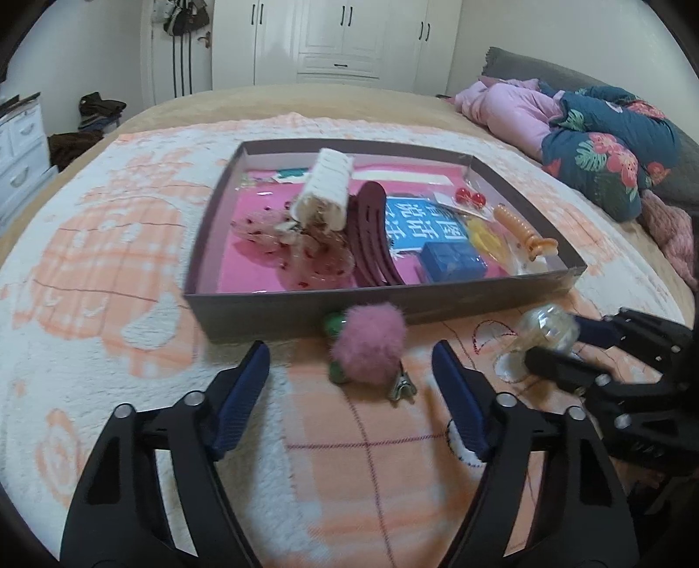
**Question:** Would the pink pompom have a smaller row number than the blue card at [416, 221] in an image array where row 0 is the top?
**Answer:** No.

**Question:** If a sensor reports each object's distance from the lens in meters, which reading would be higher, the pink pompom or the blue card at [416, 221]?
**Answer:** The blue card.

